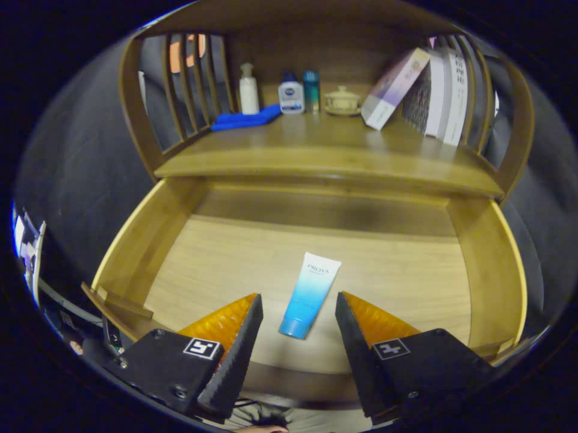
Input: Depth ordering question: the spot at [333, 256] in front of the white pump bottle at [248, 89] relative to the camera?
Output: Yes.
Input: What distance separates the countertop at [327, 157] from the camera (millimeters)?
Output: Roughly 214 mm from the viewpoint.
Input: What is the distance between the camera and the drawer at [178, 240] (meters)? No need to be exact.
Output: That's 0.30 m.
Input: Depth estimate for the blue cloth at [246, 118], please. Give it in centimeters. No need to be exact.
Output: It's 36 cm away.
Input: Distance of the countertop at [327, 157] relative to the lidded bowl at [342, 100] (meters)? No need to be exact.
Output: Straight line: 0.25 m.
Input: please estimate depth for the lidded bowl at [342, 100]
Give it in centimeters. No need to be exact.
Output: I'd say 33 cm.
